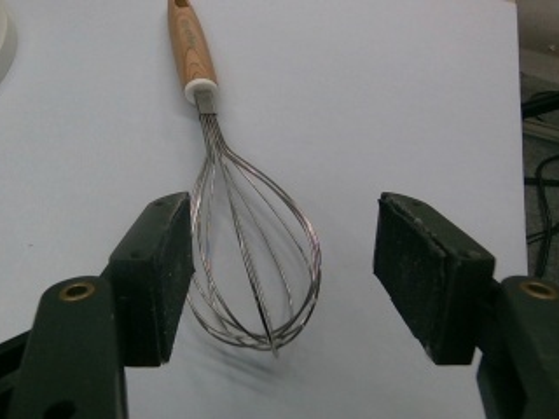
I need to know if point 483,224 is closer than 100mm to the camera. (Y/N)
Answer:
N.
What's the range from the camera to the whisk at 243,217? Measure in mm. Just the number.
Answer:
190
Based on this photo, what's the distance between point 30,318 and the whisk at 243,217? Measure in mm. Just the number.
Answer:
103
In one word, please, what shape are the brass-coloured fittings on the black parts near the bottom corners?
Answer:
Round
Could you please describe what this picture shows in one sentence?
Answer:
A metal whisk with a wood-look handle lies on a plain white surface, with the two black jaws of a gripper in the foreground.
